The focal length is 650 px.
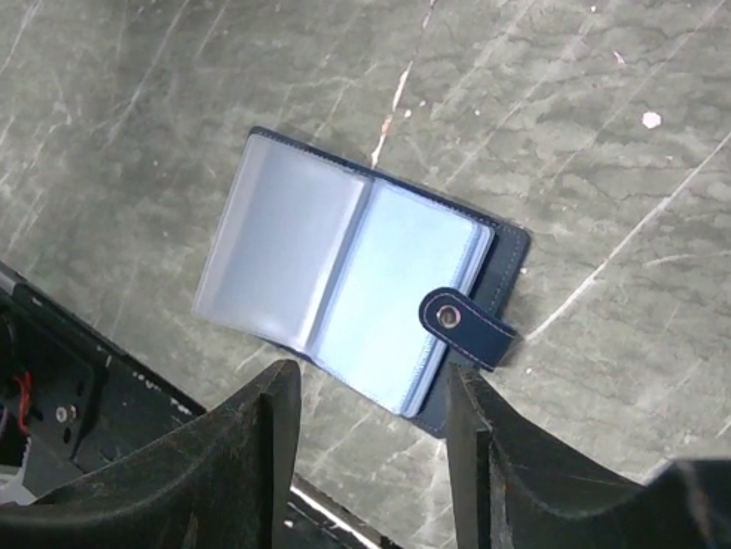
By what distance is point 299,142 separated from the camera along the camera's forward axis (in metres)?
0.335

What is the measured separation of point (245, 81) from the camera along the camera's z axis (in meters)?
0.370

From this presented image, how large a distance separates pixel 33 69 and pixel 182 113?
15.8cm

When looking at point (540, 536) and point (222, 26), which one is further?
point (222, 26)

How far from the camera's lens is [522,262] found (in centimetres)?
28.2

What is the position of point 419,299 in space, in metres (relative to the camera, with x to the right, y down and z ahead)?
(0.025, 0.012, 0.295)

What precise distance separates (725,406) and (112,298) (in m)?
0.357

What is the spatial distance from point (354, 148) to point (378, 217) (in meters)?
0.045

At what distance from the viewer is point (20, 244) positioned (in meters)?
0.478

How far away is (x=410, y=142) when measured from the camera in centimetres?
31.3

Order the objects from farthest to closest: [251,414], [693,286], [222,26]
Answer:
1. [222,26]
2. [693,286]
3. [251,414]

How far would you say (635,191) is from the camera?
0.258 metres

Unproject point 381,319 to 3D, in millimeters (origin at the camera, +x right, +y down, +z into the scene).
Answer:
(8, 21, 305)

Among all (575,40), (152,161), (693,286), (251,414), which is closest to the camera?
(251,414)

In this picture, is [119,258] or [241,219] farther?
[119,258]

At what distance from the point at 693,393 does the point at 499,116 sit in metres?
0.143

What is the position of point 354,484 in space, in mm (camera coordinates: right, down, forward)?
(-6, 106, 324)

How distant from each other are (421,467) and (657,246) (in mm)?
147

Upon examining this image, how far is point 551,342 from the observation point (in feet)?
0.898

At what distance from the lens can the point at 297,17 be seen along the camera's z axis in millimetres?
351

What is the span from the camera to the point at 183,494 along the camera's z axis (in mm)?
77

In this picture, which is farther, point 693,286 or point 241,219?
point 241,219

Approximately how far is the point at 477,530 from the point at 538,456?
13mm
